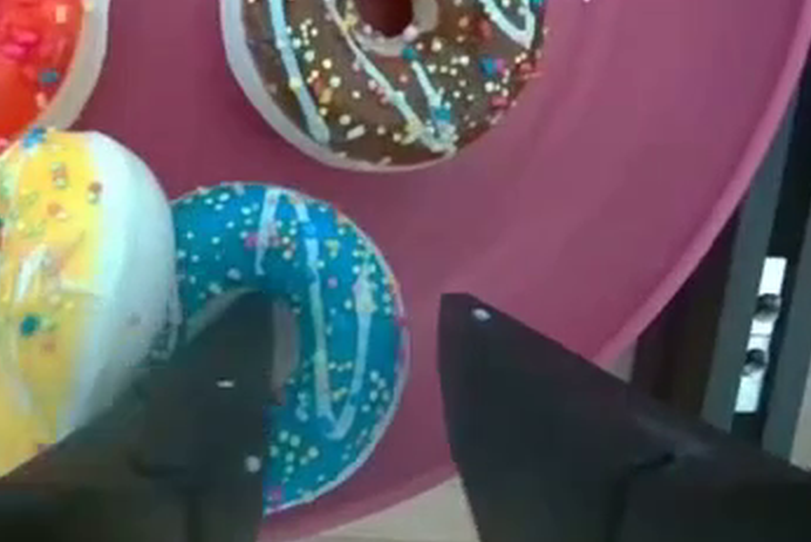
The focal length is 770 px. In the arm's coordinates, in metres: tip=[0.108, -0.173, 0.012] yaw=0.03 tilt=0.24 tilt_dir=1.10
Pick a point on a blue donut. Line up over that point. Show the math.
Blue donut: pixel (266, 240)
Spot straight below the gripper: (370, 326)
Error right in the picture ~ -0.016 m
Error up in the picture ~ 0.013 m
Picture right, in the arm's axes = (cos(yaw), sin(yaw)) = (cos(0.03), sin(0.03)) = (1.000, 0.030)
Picture up, in the arm's axes = (-sin(yaw), cos(yaw)) = (-0.030, 1.000)
Move = error right * picture right + error up * picture up = -0.016 * (1.000, 0.030) + 0.013 * (-0.030, 1.000) = (-0.016, 0.013) m
Target = tip + move = (0.108, -0.173) + (-0.016, 0.013) = (0.092, -0.160) m
Distance to move = sqrt((-0.016)**2 + 0.013**2) = 0.021 m
Already lined up (within 0.02 m)? 0.021 >= 0.02, so no
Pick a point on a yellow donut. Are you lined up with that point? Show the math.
Yellow donut: pixel (48, 275)
Spot straight below the gripper: (370, 326)
Error right in the picture ~ -0.041 m
Error up in the picture ~ 0.014 m
Picture right, in the arm's axes = (cos(yaw), sin(yaw)) = (cos(0.03), sin(0.03)) = (1.000, 0.030)
Picture up, in the arm's axes = (-sin(yaw), cos(yaw)) = (-0.030, 1.000)
Move = error right * picture right + error up * picture up = -0.041 * (1.000, 0.030) + 0.014 * (-0.030, 1.000) = (-0.041, 0.013) m
Target = tip + move = (0.108, -0.173) + (-0.041, 0.013) = (0.067, -0.160) m
Distance to move = sqrt((-0.041)**2 + 0.013**2) = 0.043 m
Lined up (within 0.02 m)? 0.043 >= 0.02, so no
